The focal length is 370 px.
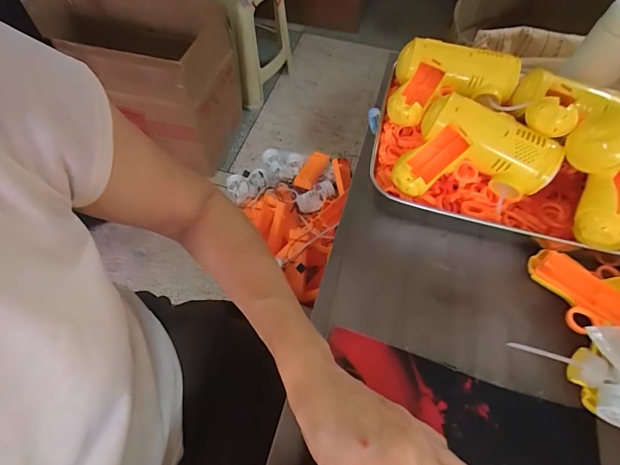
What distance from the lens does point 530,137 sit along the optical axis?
362 millimetres

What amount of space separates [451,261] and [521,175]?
10.9 centimetres

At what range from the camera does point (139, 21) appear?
1.167m

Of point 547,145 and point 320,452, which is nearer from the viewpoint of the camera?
point 320,452

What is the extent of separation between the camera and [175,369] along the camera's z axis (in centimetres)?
40.4

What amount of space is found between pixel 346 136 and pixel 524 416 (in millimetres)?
1232

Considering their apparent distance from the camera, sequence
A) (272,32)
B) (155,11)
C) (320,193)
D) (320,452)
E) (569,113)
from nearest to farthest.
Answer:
1. (320,452)
2. (569,113)
3. (320,193)
4. (155,11)
5. (272,32)

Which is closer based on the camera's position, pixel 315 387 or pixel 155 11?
pixel 315 387

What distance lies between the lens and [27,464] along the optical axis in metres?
0.209

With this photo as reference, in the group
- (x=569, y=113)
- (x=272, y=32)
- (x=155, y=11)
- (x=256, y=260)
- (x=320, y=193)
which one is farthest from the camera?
(x=272, y=32)

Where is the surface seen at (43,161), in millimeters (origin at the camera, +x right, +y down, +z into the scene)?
(-146, -39, 192)

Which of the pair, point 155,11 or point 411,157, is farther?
point 155,11

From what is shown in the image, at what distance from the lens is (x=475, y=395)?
0.341m

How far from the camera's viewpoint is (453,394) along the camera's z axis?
1.118 feet

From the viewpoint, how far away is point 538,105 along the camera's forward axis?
0.366 metres

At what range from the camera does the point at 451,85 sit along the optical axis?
1.385 ft

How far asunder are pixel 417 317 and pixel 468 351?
0.051 m

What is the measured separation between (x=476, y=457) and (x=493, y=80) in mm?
373

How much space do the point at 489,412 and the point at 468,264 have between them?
13.7cm

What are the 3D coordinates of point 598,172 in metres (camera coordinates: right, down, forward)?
(0.259, -0.056, 0.344)

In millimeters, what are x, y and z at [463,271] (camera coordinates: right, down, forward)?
(159, 39, 399)

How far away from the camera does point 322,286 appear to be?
393 millimetres

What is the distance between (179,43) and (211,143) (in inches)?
13.92
